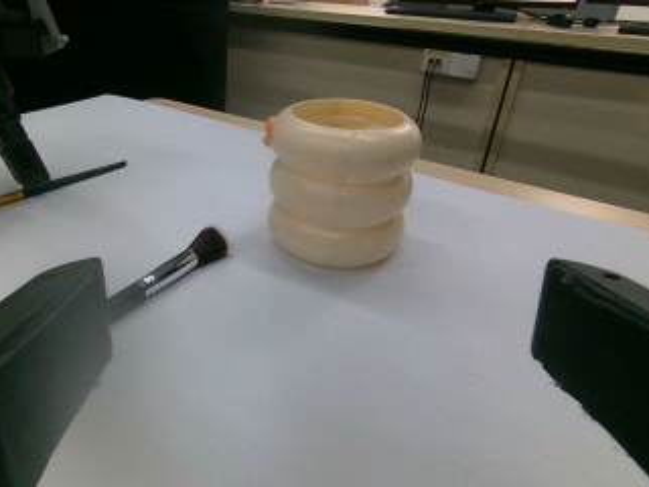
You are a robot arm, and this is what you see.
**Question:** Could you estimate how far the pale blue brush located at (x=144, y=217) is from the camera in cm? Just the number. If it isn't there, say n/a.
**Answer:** n/a

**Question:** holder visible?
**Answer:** Yes.

